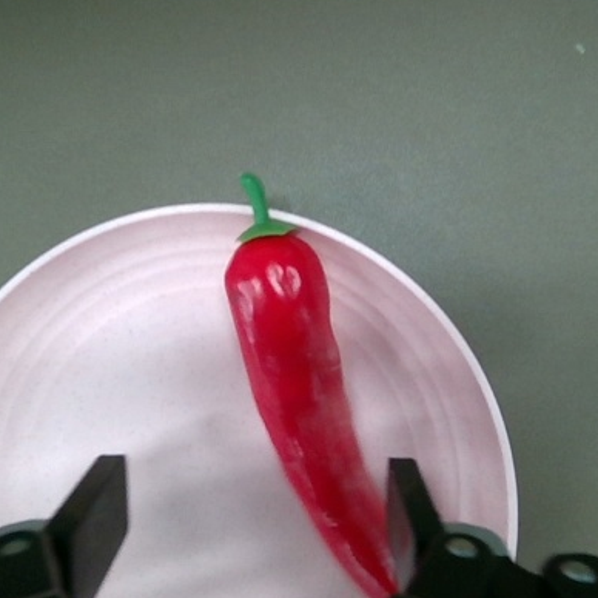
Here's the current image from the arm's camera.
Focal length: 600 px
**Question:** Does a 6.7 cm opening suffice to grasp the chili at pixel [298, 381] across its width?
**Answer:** Yes.

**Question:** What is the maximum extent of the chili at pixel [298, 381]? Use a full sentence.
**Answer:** The longest measurement of the chili at pixel [298, 381] is around 13.9 cm.

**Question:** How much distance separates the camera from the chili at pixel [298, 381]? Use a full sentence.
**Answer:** The chili at pixel [298, 381] has a depth from the camera of 18.9 cm.

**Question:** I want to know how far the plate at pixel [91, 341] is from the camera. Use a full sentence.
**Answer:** Measured from the camera, the plate at pixel [91, 341] is 21.4 cm away.

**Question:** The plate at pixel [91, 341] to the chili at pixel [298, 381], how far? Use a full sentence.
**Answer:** The plate at pixel [91, 341] and the chili at pixel [298, 381] sit about 7.9 cm from each other.

